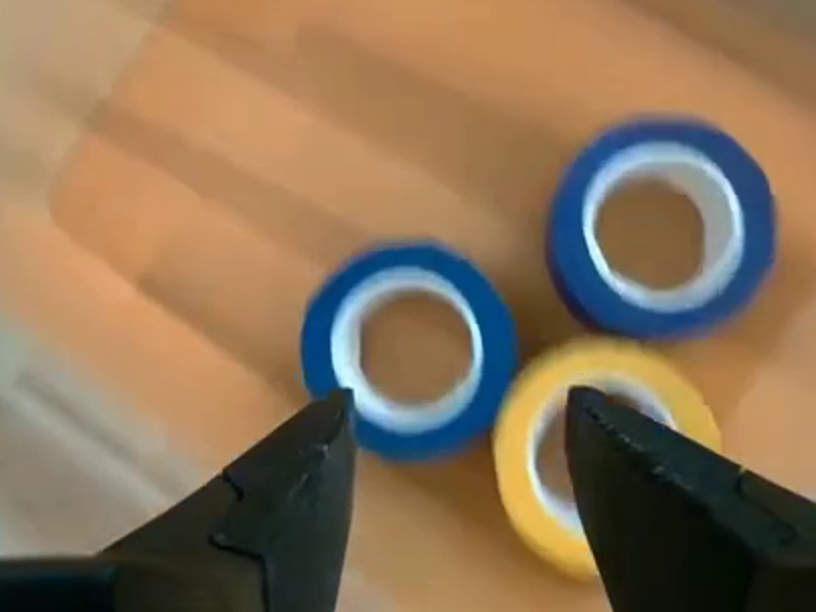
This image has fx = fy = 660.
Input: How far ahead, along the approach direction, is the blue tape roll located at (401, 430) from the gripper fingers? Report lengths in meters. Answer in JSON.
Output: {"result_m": 0.065}
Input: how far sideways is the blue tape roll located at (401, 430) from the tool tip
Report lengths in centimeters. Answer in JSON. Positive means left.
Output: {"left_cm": 1.1}
